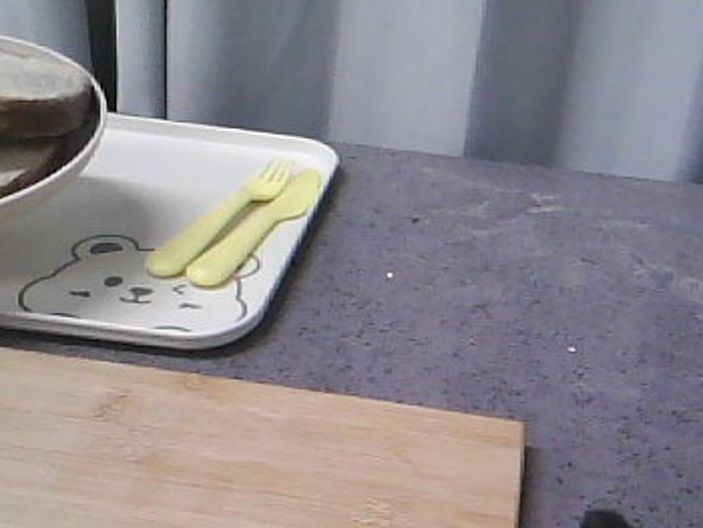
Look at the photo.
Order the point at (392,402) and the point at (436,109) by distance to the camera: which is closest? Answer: point at (392,402)
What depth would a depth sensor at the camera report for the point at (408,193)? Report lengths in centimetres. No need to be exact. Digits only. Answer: 67
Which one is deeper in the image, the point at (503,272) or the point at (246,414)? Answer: point at (503,272)
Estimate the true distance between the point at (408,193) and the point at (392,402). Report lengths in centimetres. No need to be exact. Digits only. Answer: 26
